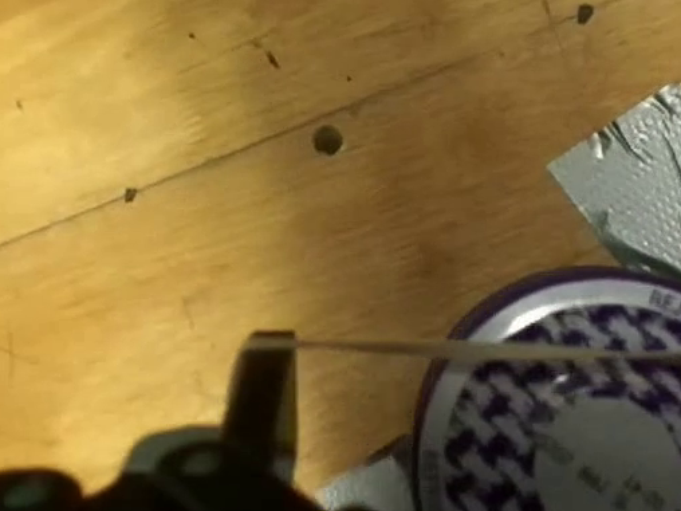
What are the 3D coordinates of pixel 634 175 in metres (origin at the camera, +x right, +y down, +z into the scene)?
(0.088, -0.024, 0.289)

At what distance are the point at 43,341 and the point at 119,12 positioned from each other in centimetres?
11.4

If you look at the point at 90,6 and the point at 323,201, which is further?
the point at 90,6

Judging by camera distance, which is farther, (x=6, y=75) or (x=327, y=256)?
(x=6, y=75)

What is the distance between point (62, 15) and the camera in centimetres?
34.0

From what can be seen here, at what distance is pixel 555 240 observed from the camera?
29.5 cm

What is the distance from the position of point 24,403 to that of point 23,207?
0.066m

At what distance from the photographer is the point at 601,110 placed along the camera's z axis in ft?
0.969

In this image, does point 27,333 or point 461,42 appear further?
point 27,333

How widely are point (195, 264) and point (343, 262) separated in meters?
0.049

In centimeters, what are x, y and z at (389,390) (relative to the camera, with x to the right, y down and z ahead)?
(1.5, 4.1, 30.2)

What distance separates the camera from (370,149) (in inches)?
12.23

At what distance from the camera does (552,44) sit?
0.986 ft

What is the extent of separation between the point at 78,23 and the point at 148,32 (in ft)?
0.086

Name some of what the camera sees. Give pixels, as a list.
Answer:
- rubber band [381, 349]

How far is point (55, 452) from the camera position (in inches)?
12.80

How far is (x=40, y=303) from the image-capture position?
1.089ft

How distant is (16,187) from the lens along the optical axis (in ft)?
1.108
